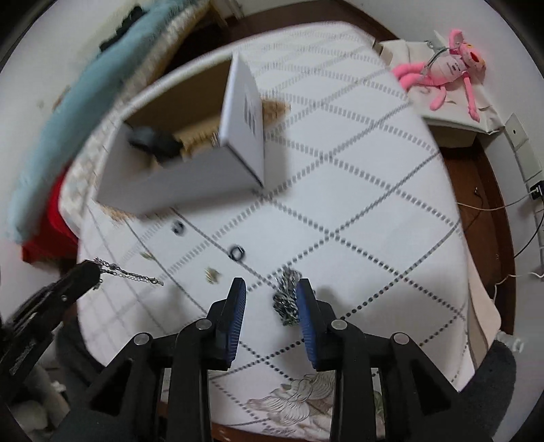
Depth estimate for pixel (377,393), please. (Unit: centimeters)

11.0cm

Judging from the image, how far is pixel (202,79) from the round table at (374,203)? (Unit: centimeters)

20.3cm

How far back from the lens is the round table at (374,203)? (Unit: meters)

0.146m

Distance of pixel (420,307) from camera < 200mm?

Yes

